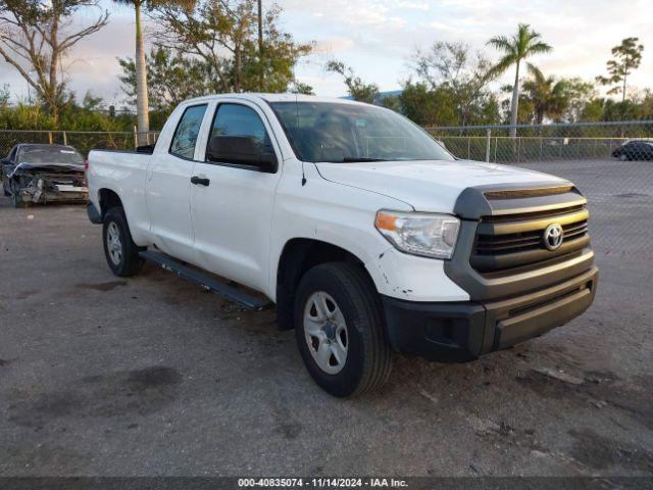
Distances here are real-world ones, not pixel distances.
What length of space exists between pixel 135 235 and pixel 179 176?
131 cm

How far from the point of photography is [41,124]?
75.0ft

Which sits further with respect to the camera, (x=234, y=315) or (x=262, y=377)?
(x=234, y=315)

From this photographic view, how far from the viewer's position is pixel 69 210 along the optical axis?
1273 cm

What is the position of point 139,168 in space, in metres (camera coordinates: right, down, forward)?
(-1.91, -0.77, 5.57)

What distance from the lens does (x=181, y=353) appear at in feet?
13.8

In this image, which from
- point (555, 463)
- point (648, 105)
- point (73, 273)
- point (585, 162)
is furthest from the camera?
point (648, 105)

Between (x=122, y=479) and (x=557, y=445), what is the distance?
7.46ft

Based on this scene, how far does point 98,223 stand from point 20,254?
6.15 feet

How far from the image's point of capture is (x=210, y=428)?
3.14 m

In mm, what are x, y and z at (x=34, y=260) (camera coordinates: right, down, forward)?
(-3956, 214, 7402)

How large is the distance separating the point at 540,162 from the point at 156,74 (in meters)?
28.1

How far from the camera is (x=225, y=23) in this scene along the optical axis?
1015 inches

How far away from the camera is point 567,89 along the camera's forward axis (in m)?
48.9

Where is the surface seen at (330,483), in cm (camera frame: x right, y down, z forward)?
(2, 115, 265)

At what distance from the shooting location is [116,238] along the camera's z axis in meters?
6.32

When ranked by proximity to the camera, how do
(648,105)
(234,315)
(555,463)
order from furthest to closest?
(648,105), (234,315), (555,463)

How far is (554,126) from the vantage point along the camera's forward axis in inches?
291

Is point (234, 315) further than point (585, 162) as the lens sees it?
No

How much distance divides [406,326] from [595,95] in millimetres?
62153

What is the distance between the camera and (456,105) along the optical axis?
38531mm

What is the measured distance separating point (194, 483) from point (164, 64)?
33.0 metres

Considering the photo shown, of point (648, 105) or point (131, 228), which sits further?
point (648, 105)
